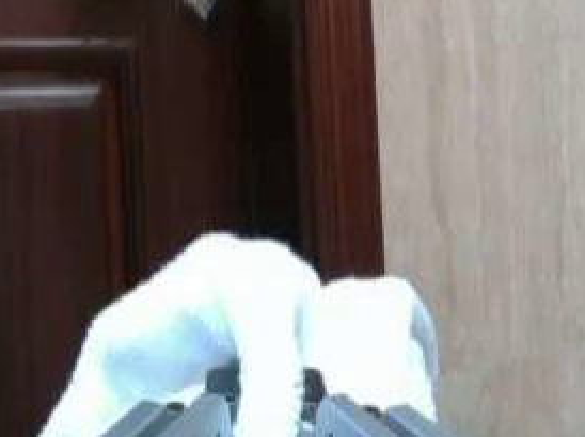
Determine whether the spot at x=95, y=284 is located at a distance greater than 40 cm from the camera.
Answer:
yes
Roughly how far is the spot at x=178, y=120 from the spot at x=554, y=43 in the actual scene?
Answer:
It's about 41.3 cm.
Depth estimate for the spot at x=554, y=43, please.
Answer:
Depth: 77.0 cm.
